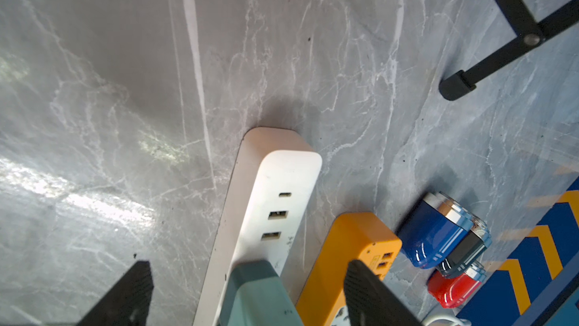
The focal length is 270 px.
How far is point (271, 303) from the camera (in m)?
0.141
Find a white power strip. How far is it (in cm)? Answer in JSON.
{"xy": [278, 165], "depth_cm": 13.6}
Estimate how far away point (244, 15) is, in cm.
12.5
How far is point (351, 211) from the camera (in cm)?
22.3
